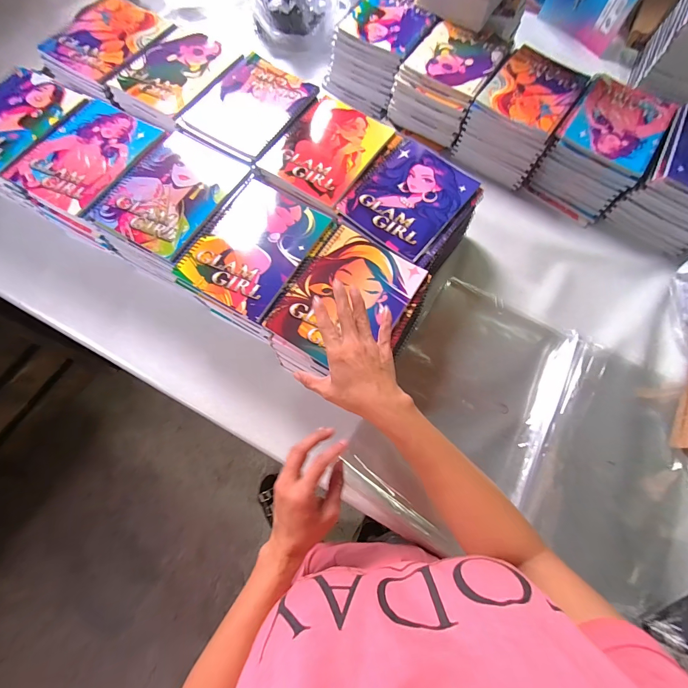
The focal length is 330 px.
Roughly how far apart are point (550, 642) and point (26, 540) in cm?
163.7

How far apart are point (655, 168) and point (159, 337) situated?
0.87 metres

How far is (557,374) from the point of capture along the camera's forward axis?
537 millimetres

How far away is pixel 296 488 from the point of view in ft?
1.13

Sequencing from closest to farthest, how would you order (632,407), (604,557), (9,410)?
1. (604,557)
2. (632,407)
3. (9,410)

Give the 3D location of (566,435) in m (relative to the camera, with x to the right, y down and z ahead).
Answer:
(0.337, 0.139, 0.500)

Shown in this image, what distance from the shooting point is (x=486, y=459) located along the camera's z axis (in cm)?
49.6

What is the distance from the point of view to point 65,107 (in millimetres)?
539

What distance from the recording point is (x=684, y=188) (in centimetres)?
53.9

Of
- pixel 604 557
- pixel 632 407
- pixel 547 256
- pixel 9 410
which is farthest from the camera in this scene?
pixel 9 410

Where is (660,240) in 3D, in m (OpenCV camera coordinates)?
(0.576, -0.189, 0.602)

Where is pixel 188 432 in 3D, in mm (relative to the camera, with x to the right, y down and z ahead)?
(-573, 328, 1219)

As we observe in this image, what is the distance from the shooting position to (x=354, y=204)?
0.51 metres

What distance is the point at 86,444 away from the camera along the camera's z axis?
127.8 centimetres

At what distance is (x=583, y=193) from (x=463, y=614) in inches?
28.21

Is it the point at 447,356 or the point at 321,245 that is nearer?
the point at 321,245

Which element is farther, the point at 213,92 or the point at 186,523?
the point at 186,523

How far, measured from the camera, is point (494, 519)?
30.4 cm

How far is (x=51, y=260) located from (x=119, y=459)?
35.04 inches

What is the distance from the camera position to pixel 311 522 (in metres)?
0.35

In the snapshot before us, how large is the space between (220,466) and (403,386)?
93.7 cm

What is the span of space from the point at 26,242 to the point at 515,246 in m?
0.89

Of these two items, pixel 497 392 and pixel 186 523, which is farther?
pixel 186 523
